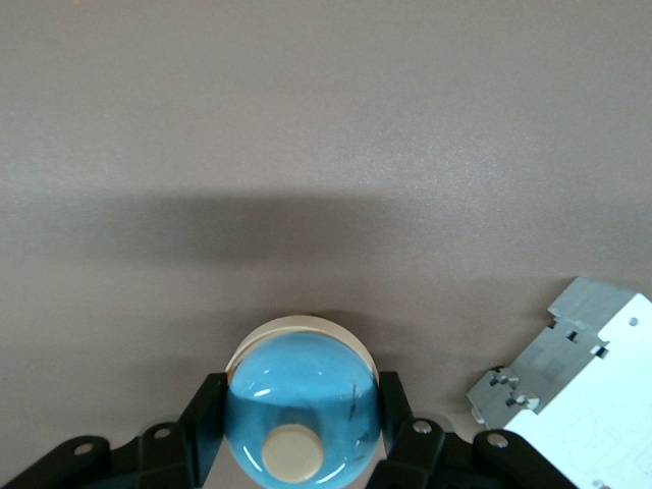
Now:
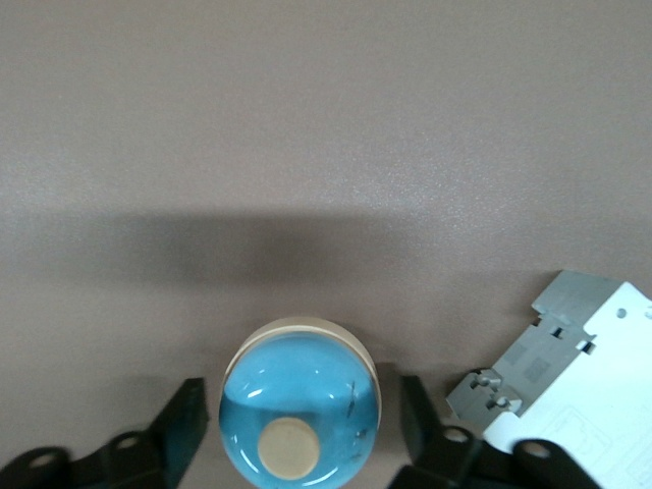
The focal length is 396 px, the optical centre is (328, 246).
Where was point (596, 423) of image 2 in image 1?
[607, 420]
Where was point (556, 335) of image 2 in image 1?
[571, 339]
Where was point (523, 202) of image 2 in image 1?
[542, 213]
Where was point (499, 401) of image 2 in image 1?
[518, 399]
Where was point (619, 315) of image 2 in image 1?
[631, 323]
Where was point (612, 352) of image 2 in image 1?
[624, 357]
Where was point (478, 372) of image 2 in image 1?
[497, 370]
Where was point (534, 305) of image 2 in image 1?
[550, 308]
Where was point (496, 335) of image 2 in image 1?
[514, 336]
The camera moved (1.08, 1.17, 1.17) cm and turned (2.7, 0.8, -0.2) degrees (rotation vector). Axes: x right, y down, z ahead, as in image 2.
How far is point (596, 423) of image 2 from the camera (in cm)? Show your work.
Match in image 1: (607, 420)
Lens distortion: small
Corrected for the turn = (607, 420) rotated by (-2.7, -0.8, 0.2) degrees = (604, 442)
Parallax in y = 442 - 423 = 19 px
Pixels from centre = 442 - 246 = 196 px
Depth = (focal length × move down - pixels from centre × move ahead) / parallax = (396 × 1.17 - 196 × 1.17) / 19 = (463.32 - 229.32) / 19 = 234 / 19 = 12.3 cm
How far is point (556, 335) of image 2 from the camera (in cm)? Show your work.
Match in image 1: (571, 339)
Lens distortion: small
Corrected for the turn = (571, 339) rotated by (-2.7, -0.8, 0.2) degrees = (566, 359)
Parallax in y = 359 - 335 = 24 px
Pixels from centre = 359 - 246 = 113 px
Depth = (focal length × move down - pixels from centre × move ahead) / parallax = (396 × 1.17 - 113 × 1.17) / 24 = (463.32 - 132.21) / 24 = 331.11 / 24 = 13.8 cm
